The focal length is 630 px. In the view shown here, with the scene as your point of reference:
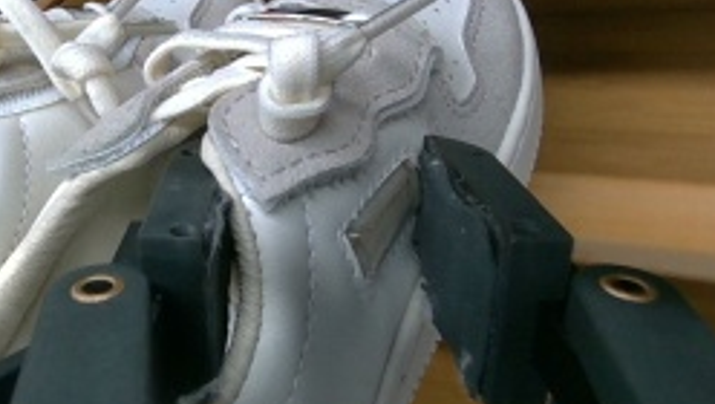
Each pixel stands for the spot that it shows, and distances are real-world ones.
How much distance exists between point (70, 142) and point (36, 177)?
0.035 feet

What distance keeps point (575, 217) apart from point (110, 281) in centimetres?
12.7

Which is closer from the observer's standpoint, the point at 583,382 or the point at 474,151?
the point at 583,382

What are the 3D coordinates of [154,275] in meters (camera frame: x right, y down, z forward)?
(-0.023, 0.008, 0.070)

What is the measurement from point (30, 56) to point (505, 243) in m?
0.104

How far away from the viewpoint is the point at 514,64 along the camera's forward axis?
0.138 m

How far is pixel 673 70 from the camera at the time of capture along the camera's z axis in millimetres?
197

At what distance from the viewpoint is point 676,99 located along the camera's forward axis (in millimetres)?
189

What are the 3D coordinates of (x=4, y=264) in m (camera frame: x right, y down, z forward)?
(-0.059, 0.011, 0.099)

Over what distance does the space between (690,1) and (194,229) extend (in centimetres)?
20.7

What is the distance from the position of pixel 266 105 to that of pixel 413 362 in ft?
0.150

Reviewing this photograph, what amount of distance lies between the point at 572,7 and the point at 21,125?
0.193m

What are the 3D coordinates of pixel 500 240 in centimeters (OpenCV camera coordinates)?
(1.6, 0.4, 7.4)

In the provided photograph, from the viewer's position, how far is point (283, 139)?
0.089 metres

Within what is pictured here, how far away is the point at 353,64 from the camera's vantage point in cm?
9.7

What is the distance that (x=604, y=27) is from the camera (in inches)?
8.64

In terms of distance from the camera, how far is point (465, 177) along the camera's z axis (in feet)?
0.283

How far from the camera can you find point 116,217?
0.354 ft

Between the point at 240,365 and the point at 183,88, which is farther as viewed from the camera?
the point at 183,88

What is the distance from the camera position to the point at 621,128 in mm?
185

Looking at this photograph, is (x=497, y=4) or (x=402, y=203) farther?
(x=497, y=4)

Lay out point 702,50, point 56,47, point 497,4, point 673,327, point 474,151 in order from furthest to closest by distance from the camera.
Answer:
point 702,50, point 497,4, point 56,47, point 474,151, point 673,327

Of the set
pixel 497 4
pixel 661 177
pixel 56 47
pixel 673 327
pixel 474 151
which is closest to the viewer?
pixel 673 327
